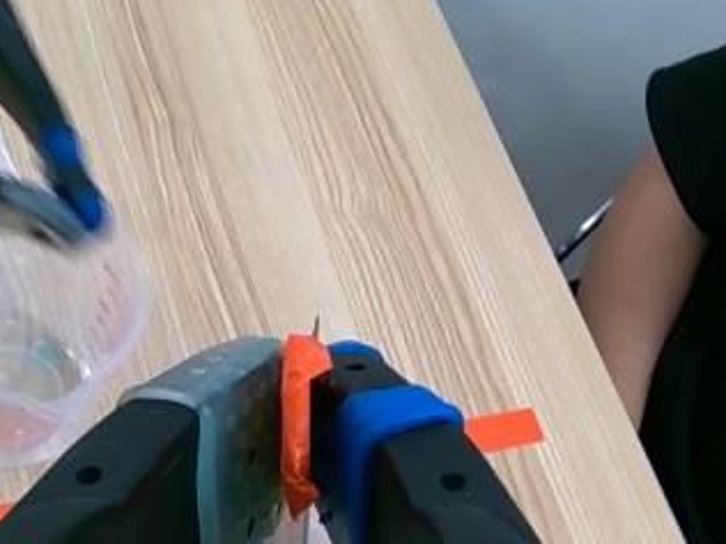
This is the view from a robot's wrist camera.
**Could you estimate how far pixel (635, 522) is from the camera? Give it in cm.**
47.3 centimetres

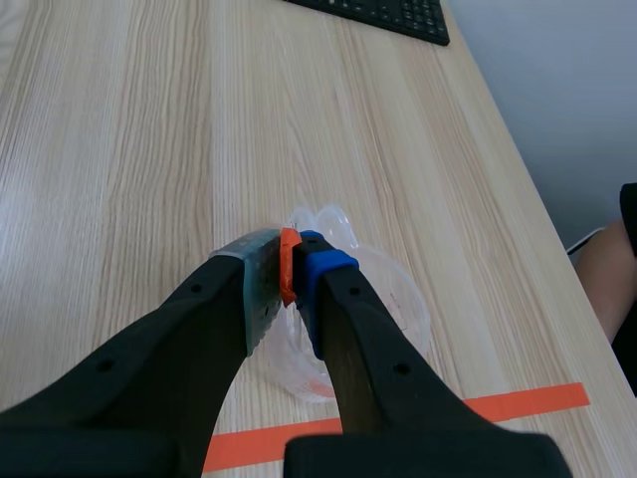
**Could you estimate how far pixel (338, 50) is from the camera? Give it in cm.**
49.3 centimetres

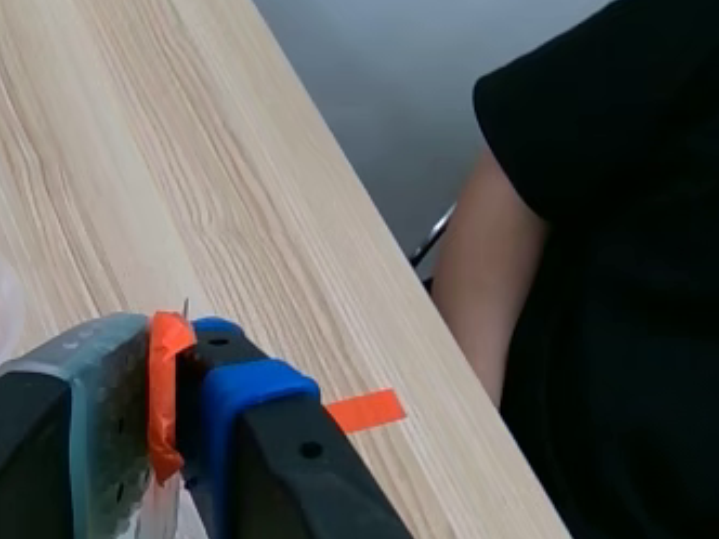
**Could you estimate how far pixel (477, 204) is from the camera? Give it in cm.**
72.8 centimetres

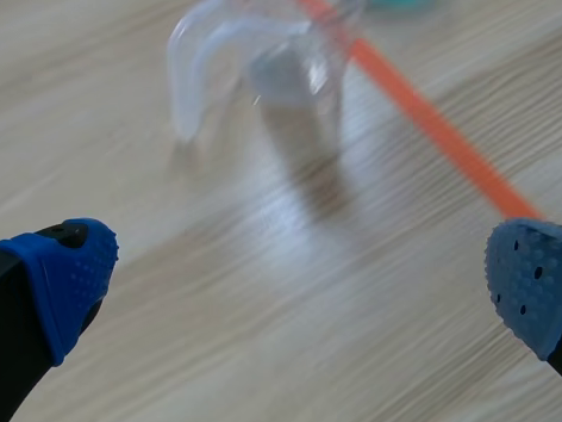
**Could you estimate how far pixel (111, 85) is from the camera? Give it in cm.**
34.7 centimetres

